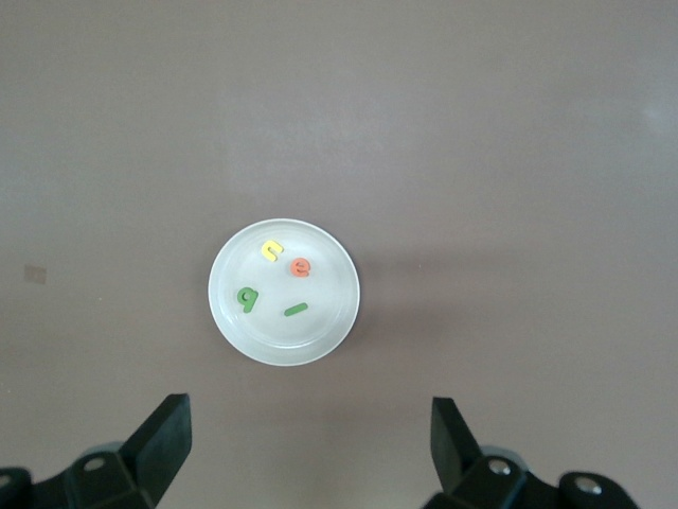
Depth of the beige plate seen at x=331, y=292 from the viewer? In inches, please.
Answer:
About 21.8 in.
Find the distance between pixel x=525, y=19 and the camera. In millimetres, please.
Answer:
About 506 mm.
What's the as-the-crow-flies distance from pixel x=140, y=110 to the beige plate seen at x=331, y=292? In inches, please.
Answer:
About 13.5 in.
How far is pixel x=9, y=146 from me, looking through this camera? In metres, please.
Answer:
About 0.532 m.
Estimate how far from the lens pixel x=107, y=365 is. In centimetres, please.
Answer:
About 57.8 cm.
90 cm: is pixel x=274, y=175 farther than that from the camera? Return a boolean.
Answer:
False
